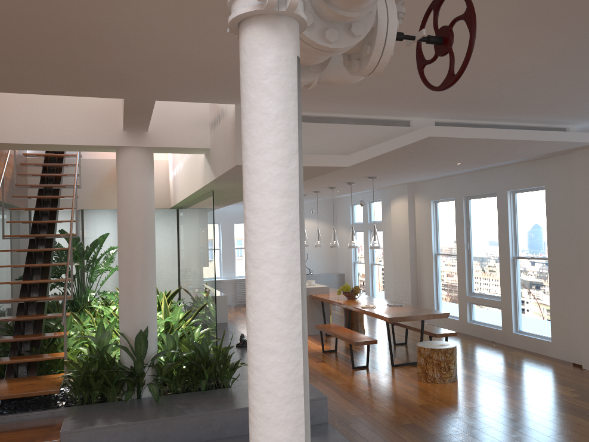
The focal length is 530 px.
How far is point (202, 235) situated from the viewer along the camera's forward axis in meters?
6.38

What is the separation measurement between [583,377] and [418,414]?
2.46 m

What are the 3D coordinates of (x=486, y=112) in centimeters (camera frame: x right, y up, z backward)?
(157, 88, -431)

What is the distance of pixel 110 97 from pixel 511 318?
6675mm

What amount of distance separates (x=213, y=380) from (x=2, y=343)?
240cm

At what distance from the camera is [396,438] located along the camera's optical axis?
4.49m

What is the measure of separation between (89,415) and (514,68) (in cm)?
396

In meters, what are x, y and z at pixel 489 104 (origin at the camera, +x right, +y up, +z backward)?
(1.49, 0.89, -4.05)

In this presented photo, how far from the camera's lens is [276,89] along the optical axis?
87 cm

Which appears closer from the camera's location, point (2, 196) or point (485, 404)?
point (485, 404)

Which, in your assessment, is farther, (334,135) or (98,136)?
(98,136)

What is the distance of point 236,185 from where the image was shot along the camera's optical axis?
527 centimetres

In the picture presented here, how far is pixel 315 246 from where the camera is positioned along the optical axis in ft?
30.4

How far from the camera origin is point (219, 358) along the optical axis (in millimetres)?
5015

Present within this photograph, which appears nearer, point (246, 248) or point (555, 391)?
point (246, 248)

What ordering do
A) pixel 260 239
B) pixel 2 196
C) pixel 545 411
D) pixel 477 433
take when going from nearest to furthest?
pixel 260 239 → pixel 477 433 → pixel 545 411 → pixel 2 196

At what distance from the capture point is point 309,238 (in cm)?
1394

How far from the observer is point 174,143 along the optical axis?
4778mm

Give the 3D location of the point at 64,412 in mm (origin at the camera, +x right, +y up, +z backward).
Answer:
(-1906, -1583, -4366)

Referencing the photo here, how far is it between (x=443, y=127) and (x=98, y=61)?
9.03ft

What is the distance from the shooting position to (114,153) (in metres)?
8.77

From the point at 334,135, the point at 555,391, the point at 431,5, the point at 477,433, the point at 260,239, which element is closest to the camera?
the point at 260,239

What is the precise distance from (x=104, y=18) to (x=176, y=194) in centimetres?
565
